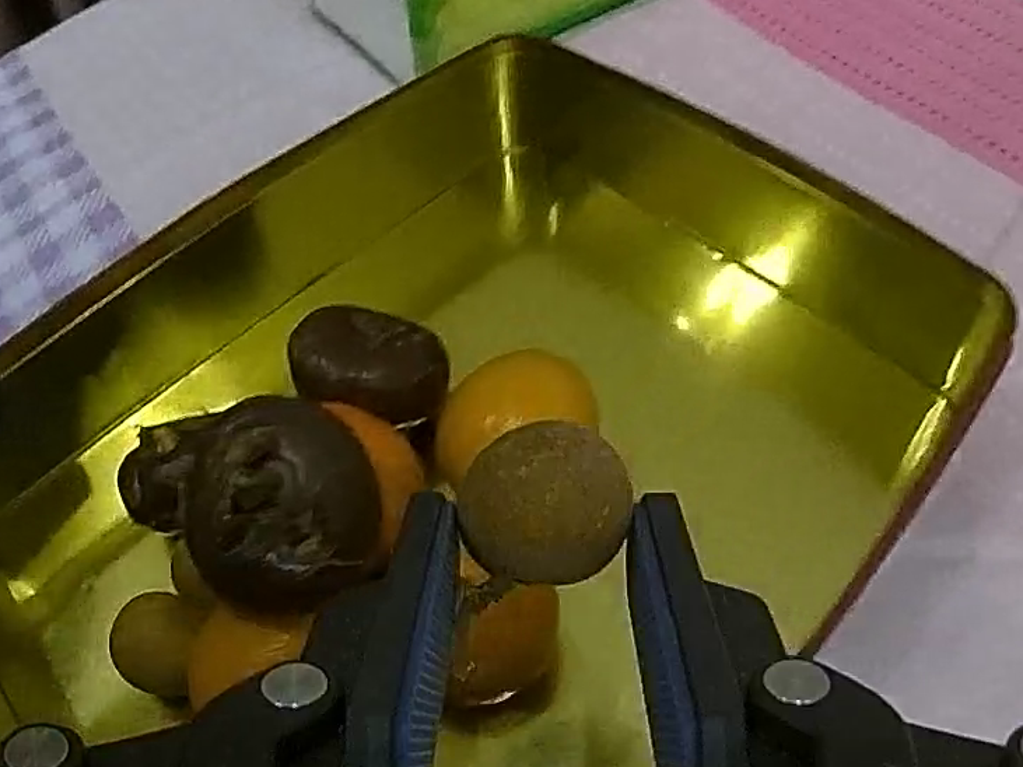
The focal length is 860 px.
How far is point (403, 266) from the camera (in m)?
0.26
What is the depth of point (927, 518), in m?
0.20
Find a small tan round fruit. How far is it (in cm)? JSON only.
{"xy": [151, 636], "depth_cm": 16.9}
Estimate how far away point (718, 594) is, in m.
0.10
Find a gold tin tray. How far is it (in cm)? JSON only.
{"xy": [789, 357], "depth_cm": 23.3}
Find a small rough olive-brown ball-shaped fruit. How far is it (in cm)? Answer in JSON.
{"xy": [547, 497], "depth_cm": 11.3}
